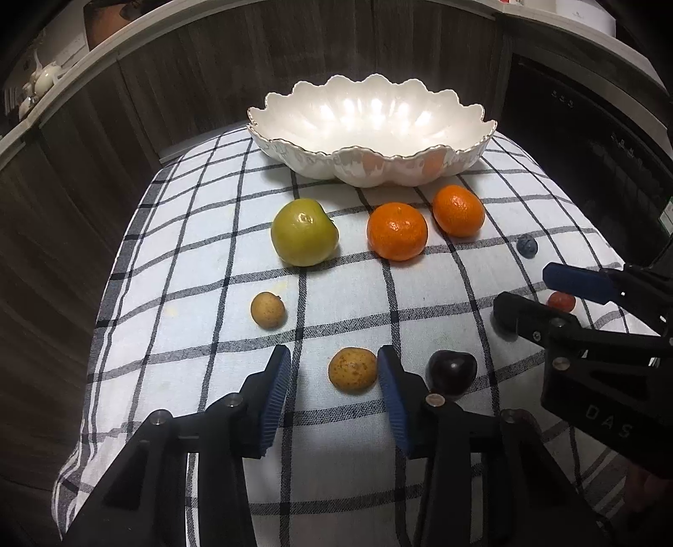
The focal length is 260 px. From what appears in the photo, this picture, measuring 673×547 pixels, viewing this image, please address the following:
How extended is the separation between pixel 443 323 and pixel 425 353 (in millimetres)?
25

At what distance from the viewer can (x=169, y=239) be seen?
0.730 ft

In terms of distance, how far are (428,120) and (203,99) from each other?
0.502 meters

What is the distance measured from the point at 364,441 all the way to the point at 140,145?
76.9 cm

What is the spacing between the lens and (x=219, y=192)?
0.840ft

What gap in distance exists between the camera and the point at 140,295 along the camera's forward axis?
18.8 cm

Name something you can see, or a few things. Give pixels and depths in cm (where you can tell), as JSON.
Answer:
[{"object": "blueberry", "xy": [527, 245], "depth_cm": 17.5}, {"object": "dark appliance", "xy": [589, 139]}, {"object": "speckled brown fruit", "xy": [353, 370], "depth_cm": 12.8}, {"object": "green apple", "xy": [303, 232], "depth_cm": 16.3}, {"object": "small brown fruit", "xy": [267, 309], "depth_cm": 15.6}, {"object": "red cherry tomato", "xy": [560, 301]}]

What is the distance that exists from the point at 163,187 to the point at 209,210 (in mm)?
126

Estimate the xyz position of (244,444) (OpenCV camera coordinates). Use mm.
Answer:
(-23, 41, 56)

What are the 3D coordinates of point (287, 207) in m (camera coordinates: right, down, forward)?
(-0.031, -0.055, 0.170)

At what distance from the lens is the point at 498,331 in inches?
5.85

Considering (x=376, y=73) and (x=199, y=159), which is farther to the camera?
(x=376, y=73)

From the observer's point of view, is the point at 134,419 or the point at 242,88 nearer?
the point at 134,419

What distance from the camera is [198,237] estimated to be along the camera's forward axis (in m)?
0.220

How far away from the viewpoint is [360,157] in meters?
0.168

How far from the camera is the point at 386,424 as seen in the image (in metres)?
0.126

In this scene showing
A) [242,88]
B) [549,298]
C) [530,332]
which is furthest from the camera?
[242,88]

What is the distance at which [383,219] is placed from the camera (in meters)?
0.172
